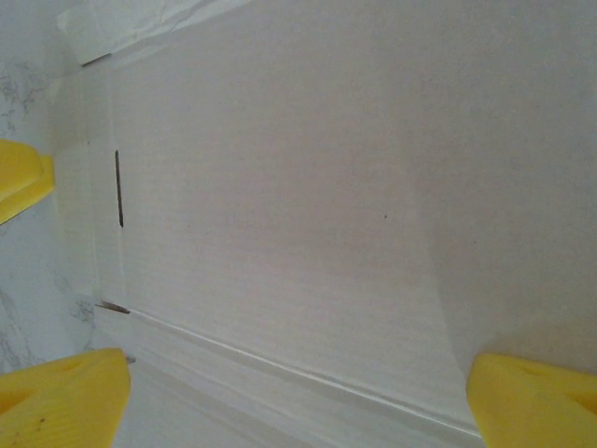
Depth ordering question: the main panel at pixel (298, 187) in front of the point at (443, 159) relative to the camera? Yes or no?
No
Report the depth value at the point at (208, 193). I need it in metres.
0.148 metres
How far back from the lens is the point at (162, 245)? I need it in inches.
6.7 inches
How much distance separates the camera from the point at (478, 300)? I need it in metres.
0.091 metres
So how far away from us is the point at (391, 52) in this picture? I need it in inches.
3.8 inches
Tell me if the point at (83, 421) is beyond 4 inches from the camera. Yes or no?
No
